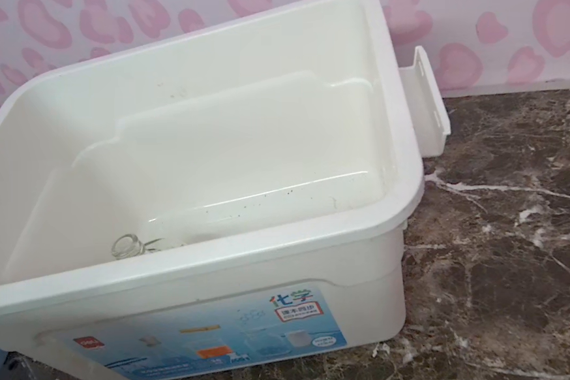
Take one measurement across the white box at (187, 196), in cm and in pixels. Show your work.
Real span ≈ 26.1 cm
Endpoints: (159, 42), (220, 369)
Span in the image = sqrt((220 - 159)^2 + (369 - 42)^2) = 333 px
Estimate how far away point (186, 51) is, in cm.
37.6
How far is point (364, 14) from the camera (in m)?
0.335
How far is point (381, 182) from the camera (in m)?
0.451
